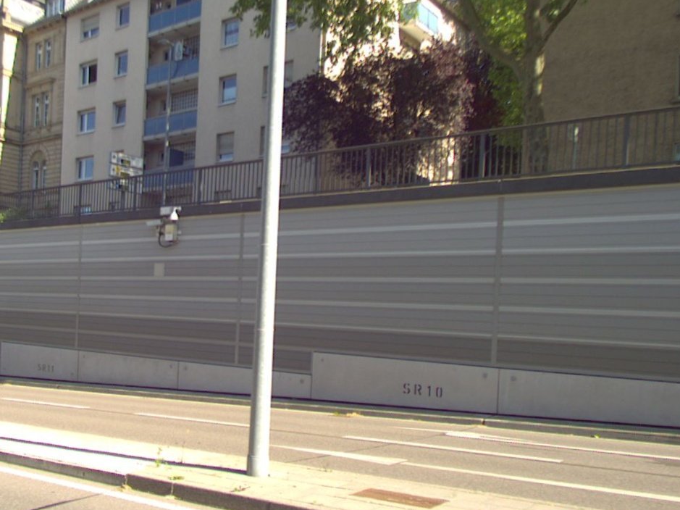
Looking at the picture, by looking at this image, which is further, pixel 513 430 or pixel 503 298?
pixel 503 298

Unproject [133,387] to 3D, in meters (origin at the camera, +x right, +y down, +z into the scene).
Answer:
(-5.48, 3.41, 18.50)

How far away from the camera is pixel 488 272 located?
46.3 ft

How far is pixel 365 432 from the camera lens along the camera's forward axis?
1166 cm

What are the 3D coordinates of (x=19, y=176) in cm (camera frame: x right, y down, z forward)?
(-2123, -521, 4561)

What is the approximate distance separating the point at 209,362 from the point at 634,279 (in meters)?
9.19

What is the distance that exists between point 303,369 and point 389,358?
2.05 meters

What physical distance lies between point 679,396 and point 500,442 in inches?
132

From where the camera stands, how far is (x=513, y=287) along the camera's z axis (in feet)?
45.5

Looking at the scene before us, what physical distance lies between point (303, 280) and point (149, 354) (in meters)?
5.09

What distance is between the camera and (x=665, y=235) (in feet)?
41.9

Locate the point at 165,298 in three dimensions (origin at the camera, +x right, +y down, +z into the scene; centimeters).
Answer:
(-450, 107, 1821)

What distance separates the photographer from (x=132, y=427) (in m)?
10.7

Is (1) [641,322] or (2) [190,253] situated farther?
(2) [190,253]

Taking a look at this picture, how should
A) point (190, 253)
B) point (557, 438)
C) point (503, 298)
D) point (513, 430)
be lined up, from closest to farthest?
1. point (557, 438)
2. point (513, 430)
3. point (503, 298)
4. point (190, 253)

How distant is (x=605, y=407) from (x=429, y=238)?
424cm

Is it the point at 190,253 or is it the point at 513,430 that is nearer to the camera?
the point at 513,430

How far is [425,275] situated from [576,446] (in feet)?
15.3

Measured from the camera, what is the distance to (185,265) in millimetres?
17937

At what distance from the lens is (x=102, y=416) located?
12.3 meters

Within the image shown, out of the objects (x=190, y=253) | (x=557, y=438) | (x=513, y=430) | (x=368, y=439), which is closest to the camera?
(x=368, y=439)

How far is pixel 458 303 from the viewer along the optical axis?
14.3m

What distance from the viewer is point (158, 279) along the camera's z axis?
1839 cm
